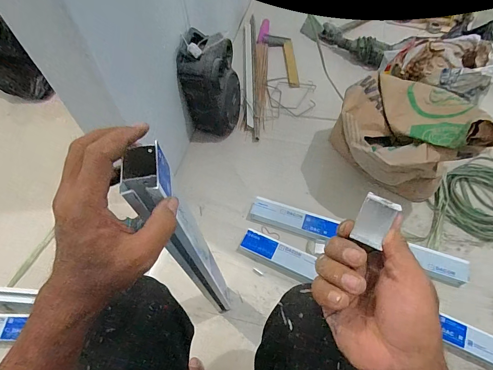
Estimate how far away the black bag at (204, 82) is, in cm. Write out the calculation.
Edges: (197, 29), (218, 137)
Real size: about 34.8 cm
Size in the image = sqrt((218 - 197)^2 + (137 - 29)^2) = 110 px
Focal length: about 310 px
Distance = focal length * real size / size in the image = 310 * 34.8 / 110 = 98.1 cm
